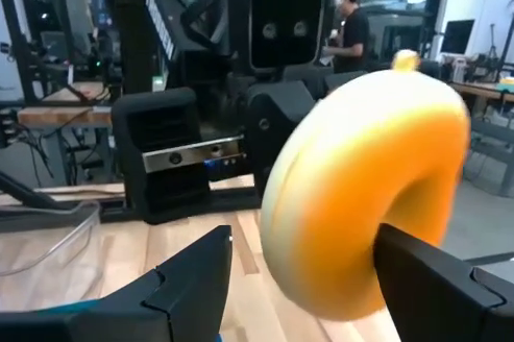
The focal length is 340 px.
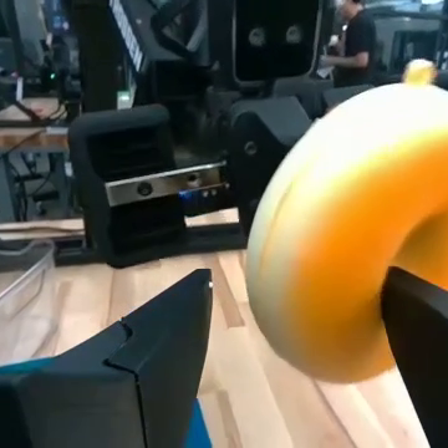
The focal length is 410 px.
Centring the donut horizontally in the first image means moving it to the left.
